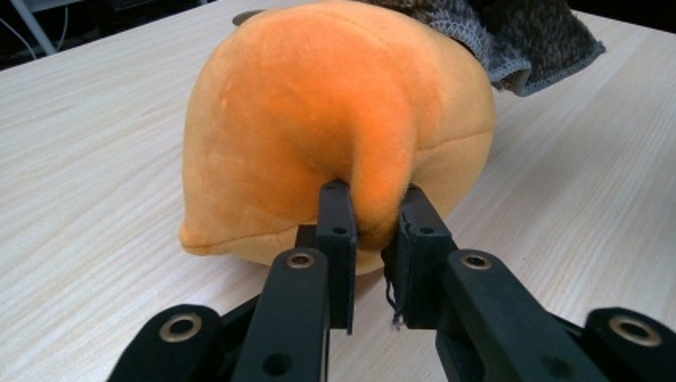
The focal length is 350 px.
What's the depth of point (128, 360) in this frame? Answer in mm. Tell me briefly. About 51 millimetres from the camera.
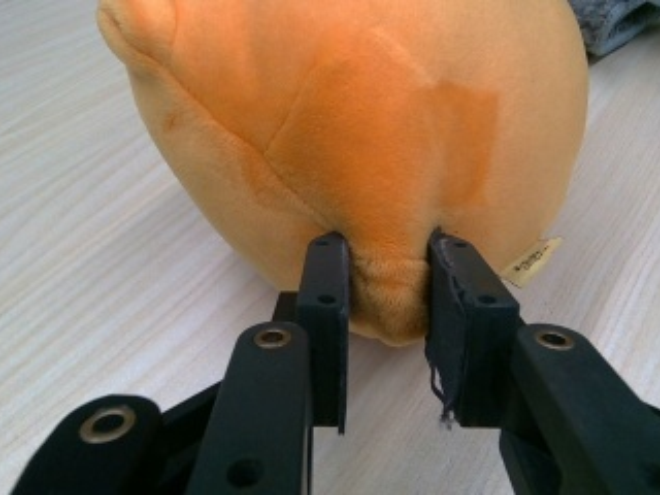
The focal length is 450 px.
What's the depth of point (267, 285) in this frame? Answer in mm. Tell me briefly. About 176 millimetres from the camera.
